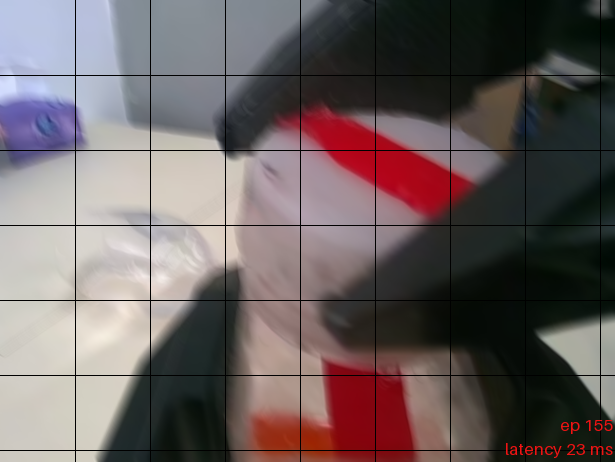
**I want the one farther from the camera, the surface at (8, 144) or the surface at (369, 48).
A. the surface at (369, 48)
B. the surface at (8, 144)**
B. the surface at (8, 144)

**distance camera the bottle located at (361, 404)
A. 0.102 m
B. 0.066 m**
B. 0.066 m

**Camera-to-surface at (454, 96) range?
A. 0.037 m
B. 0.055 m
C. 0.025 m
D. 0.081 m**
D. 0.081 m

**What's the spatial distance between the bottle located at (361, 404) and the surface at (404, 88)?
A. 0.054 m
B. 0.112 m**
A. 0.054 m

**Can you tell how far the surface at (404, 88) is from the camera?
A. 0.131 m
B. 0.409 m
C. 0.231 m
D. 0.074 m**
D. 0.074 m

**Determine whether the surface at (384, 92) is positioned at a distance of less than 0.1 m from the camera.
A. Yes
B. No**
A. Yes

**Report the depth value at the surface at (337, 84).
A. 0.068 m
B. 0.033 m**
A. 0.068 m

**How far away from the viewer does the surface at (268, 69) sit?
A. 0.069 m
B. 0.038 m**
A. 0.069 m

